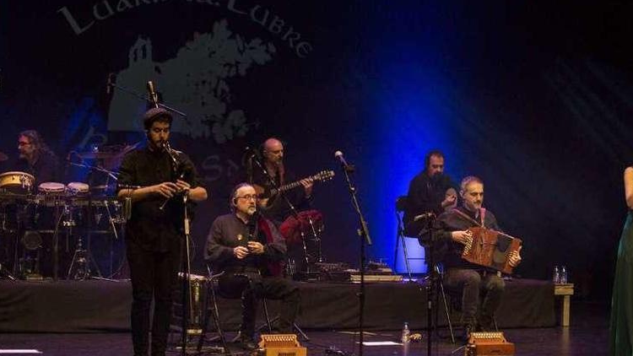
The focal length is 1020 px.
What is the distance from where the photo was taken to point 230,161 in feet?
41.2

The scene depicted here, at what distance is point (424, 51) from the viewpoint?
13.4 metres

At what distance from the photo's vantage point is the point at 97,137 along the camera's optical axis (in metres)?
12.1

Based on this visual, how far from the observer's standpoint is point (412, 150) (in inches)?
530

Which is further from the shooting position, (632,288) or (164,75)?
(164,75)

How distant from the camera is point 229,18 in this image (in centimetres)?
1258

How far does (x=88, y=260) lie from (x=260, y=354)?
4754mm

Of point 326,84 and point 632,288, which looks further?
point 326,84

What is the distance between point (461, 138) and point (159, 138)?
7.29 m

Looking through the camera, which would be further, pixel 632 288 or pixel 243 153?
pixel 243 153

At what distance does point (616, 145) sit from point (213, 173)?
526cm

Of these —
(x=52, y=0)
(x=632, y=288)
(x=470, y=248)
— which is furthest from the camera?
(x=52, y=0)

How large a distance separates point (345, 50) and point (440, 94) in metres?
1.45

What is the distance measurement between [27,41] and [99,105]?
1.10 m

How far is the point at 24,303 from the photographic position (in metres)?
9.74

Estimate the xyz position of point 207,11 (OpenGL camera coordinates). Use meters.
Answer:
(-1.33, 2.03, -12.51)

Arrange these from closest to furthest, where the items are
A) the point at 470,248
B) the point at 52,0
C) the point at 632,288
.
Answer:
the point at 632,288 < the point at 470,248 < the point at 52,0

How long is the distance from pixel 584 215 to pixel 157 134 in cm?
821

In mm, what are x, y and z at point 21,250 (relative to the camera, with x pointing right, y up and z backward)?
(-3218, -797, -11168)

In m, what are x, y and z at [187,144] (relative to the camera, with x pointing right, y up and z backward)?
(-1.56, 0.40, -12.41)

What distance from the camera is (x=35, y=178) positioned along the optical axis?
11378mm

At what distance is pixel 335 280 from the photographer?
11.0 m

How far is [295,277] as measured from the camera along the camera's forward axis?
11123mm
